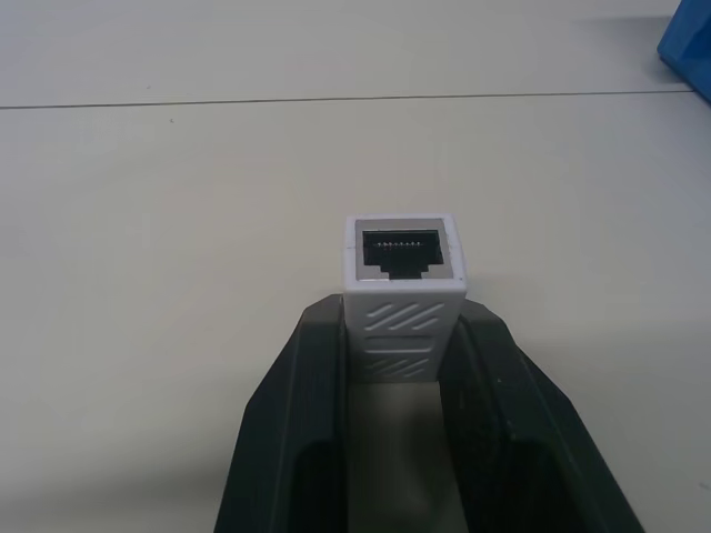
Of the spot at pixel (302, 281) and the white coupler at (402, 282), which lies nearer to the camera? white coupler at (402, 282)
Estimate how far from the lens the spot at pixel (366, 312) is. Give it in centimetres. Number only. 7.7
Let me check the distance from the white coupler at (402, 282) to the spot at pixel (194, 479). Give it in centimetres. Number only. 5.5
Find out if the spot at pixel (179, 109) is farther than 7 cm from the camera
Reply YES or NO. YES
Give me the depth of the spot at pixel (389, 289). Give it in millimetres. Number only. 73
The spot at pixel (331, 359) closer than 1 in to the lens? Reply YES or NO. NO
